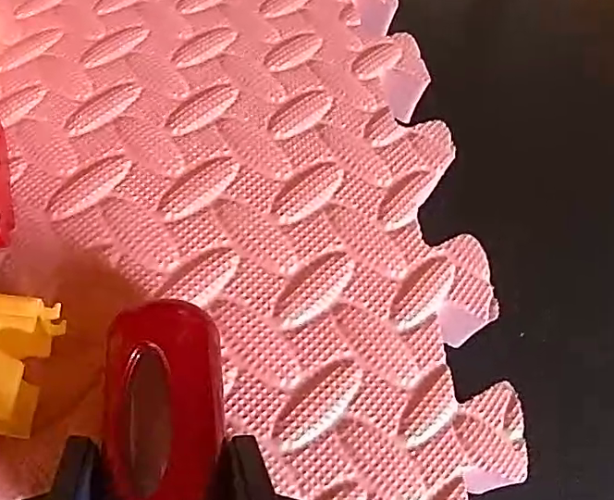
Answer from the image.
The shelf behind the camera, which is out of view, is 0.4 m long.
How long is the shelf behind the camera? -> The shelf behind the camera is 0.4 m long.
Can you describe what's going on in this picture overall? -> A textured pink mat with raised oval bumps covers most of the view, with a very dark area to its right. Near the bottom, a shiny red object with a rounded top sits between two black gripper tips. A few other plastic-looking pieces are partly visible along the left side.
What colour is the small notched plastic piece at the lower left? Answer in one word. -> Yellow
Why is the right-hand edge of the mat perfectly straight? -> It isn't straight; that edge has a row of protruding interlocking tabs.
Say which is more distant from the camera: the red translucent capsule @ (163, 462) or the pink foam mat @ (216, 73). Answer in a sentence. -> Of the red translucent capsule @ (163, 462) and the pink foam mat @ (216, 73), the camera is farther from the pink foam mat.
